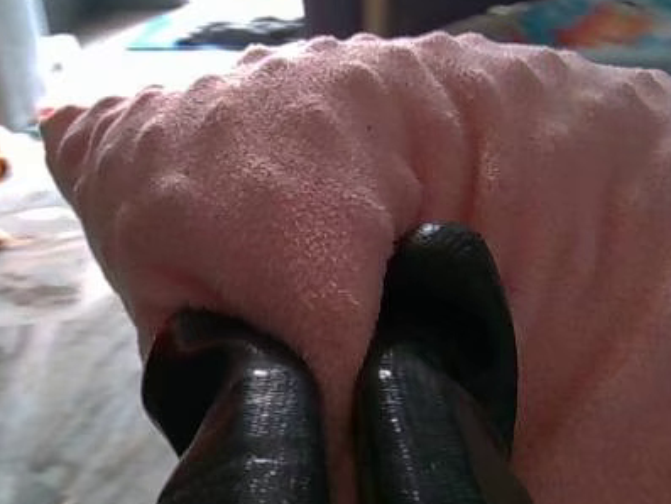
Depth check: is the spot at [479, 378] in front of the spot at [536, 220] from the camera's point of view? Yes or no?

yes

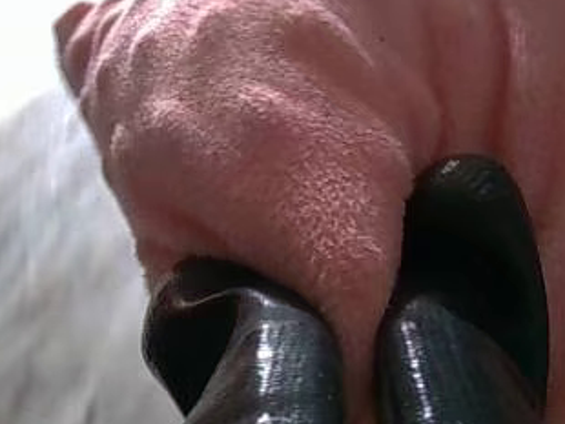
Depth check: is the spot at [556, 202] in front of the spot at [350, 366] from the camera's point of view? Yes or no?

no

